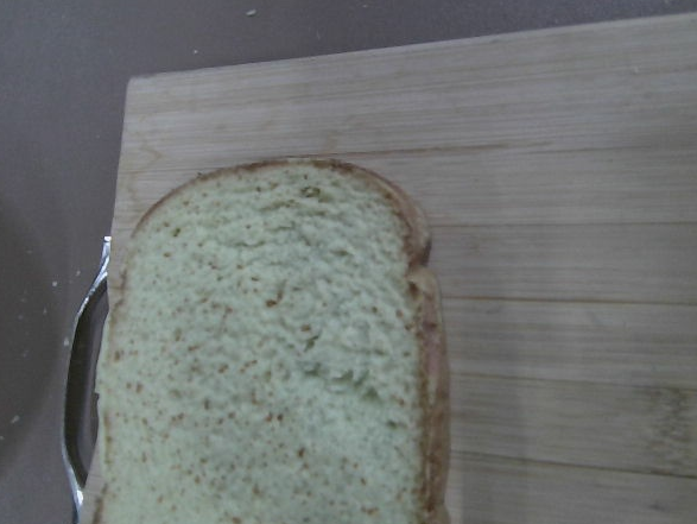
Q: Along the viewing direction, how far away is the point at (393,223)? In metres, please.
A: About 0.159 m.
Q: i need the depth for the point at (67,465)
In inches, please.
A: 8.5 in, roughly.
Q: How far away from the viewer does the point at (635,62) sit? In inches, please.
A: About 6.5 in from the camera.
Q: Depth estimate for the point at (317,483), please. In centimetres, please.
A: Roughly 15.3 cm from the viewpoint.
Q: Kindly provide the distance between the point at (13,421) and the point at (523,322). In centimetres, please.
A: My estimate is 21.5 cm.
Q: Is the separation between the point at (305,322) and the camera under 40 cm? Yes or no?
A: yes
